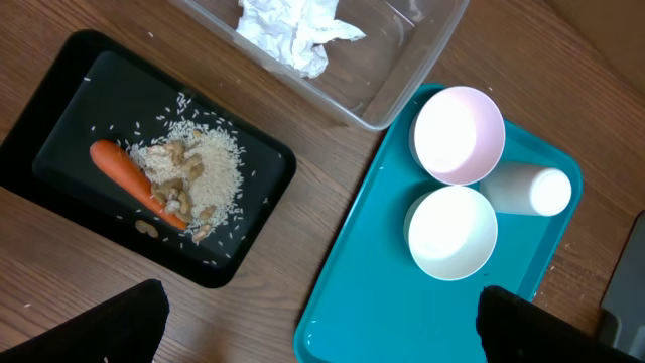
Measured from the fingertips, the teal tray seen at <386, 314> is 0.395 m away.
The distance separating the small white cup seen at <525, 188> from the fingertips is 0.379 m.
With respect to the gripper tips, the lateral displacement of the black tray seen at <77, 106> is 0.281 m to the left.
The along-axis distance from the fingertips to the black tray seen at <77, 106> works out to 0.296 m.
